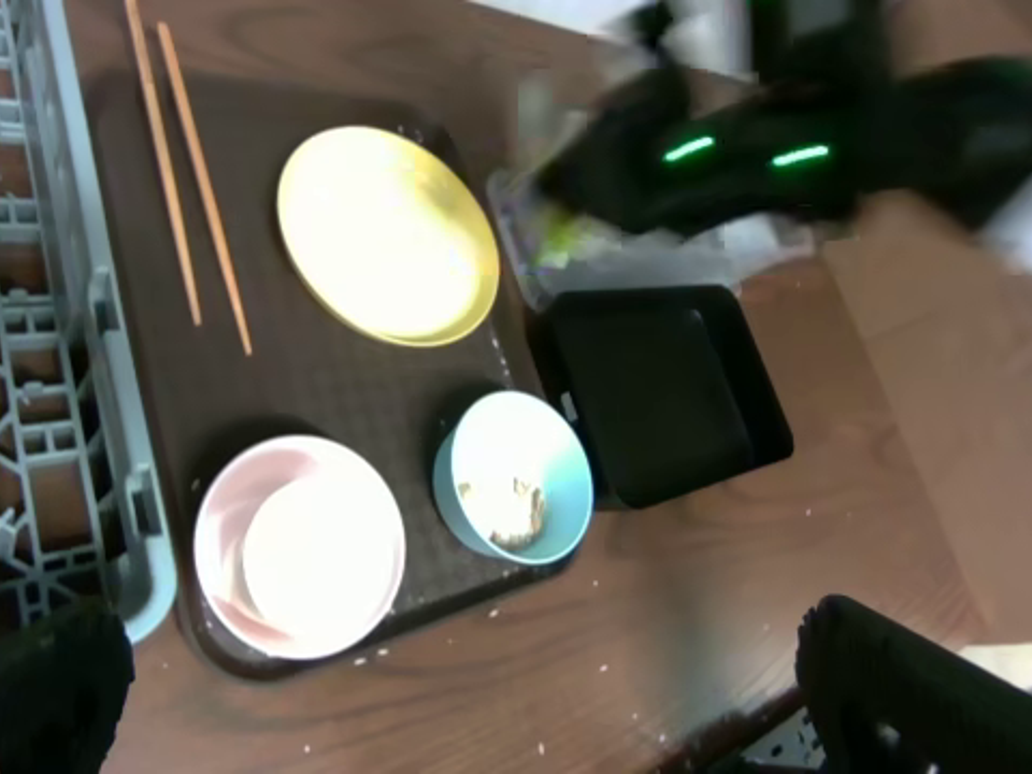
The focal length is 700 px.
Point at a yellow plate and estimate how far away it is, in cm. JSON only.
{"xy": [379, 213], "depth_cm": 54.1}
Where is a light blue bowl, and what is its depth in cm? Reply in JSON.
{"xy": [514, 437], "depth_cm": 51.9}
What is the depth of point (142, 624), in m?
0.279
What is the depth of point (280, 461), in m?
0.393
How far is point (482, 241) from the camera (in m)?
0.573
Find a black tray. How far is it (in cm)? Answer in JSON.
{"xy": [336, 385], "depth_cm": 47.4}
